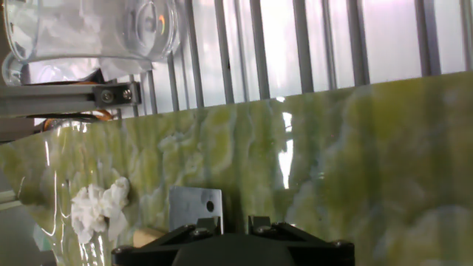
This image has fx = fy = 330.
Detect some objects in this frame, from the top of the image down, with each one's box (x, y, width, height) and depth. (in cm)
- clear glass cup: [4, 0, 175, 63]; 34.4 cm
- metal wire rack: [116, 0, 357, 118]; 29.3 cm
- crumpled white tissue: [71, 177, 58, 67]; 48.0 cm
- wooden handle: [133, 228, 33, 20]; 38.5 cm

